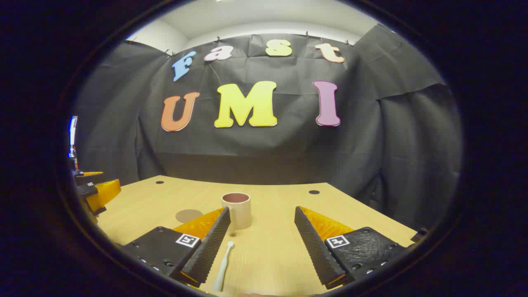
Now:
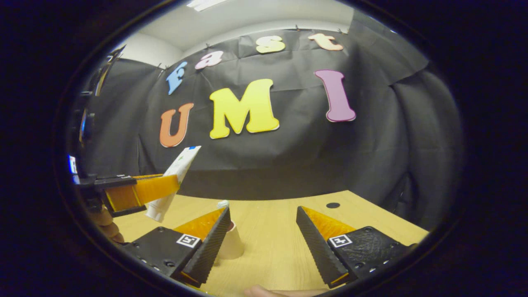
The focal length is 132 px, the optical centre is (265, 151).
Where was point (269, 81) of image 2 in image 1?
[273, 84]
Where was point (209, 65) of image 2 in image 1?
[218, 59]
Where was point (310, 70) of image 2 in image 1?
[310, 78]
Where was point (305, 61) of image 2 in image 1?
[307, 69]
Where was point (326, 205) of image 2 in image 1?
[309, 192]
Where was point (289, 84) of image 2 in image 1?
[290, 89]
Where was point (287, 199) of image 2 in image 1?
[276, 186]
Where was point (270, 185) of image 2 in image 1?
[263, 171]
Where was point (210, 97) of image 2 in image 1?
[218, 90]
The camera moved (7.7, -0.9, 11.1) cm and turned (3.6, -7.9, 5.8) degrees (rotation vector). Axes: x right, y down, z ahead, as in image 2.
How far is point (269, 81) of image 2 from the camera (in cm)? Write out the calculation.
In image 1: (273, 84)
Lens distortion: too large to triangulate
Depth by eye ≈ 57.5 cm
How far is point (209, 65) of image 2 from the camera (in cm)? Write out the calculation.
In image 1: (218, 59)
Lens distortion: too large to triangulate
Depth by eye ≈ 67.0 cm
